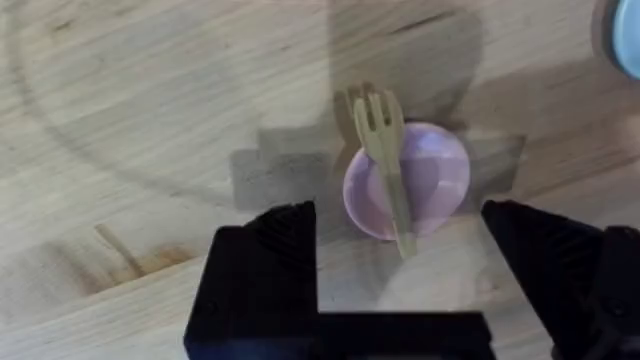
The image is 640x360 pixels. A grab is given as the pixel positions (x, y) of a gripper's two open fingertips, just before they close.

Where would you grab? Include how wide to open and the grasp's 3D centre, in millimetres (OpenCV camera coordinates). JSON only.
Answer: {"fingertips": [[337, 211], [459, 127]], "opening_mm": 90, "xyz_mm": [49, -8, 225]}

